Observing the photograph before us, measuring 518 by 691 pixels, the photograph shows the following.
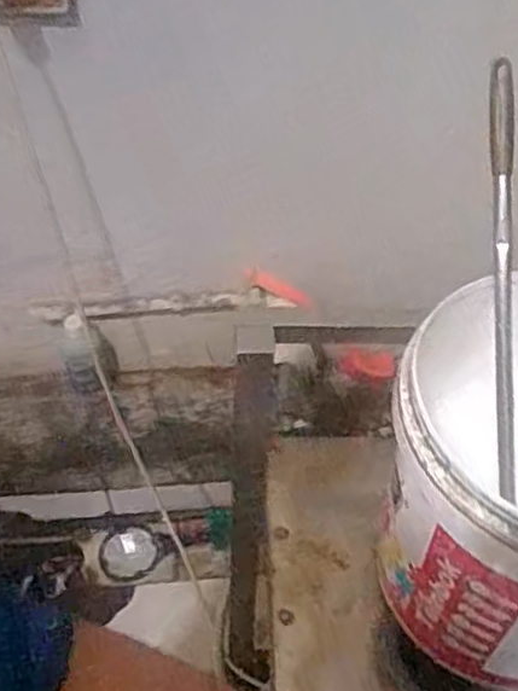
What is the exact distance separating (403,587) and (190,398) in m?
0.697

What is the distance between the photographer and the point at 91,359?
1.312m

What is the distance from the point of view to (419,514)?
68.6 centimetres

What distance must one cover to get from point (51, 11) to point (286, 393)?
2.426ft

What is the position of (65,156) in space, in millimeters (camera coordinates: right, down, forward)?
(-274, -270, 1126)

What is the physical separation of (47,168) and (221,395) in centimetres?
49.3

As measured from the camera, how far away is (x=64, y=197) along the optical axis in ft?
3.855

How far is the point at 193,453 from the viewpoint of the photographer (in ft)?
4.910

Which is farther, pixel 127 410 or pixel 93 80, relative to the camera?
pixel 127 410

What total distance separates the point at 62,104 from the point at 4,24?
0.160m

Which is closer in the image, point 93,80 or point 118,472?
point 93,80

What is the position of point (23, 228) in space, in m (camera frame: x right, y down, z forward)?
(-0.335, -0.167, 1.134)

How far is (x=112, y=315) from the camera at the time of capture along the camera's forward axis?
127.1 cm

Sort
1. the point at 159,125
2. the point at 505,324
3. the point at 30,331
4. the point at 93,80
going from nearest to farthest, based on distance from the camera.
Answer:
the point at 505,324 → the point at 93,80 → the point at 159,125 → the point at 30,331

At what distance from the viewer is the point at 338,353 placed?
4.553 feet

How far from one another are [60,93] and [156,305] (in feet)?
1.197

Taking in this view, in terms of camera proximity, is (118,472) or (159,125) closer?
(159,125)

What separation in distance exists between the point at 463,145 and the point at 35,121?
0.646 meters

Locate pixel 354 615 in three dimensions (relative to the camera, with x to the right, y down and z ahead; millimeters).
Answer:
(100, 280, 810)

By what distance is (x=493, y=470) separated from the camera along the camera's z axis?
805 millimetres

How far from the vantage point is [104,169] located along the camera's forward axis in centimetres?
115.3

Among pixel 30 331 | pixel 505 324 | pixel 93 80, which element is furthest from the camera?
pixel 30 331

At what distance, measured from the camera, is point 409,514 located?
2.316ft
